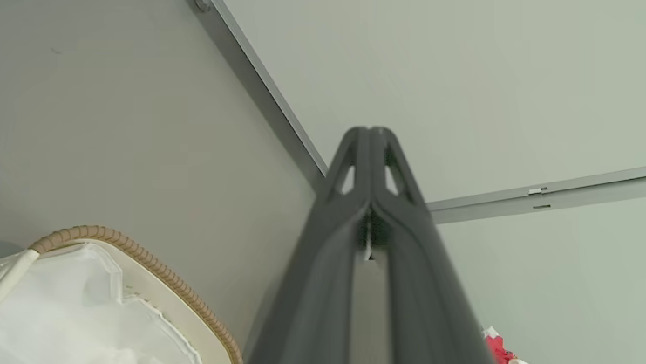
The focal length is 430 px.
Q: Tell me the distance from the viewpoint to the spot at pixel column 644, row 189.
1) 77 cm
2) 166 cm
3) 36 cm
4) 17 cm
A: 1
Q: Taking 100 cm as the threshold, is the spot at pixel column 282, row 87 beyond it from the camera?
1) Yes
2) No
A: 2
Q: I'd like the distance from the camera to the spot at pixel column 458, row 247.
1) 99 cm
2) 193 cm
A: 1
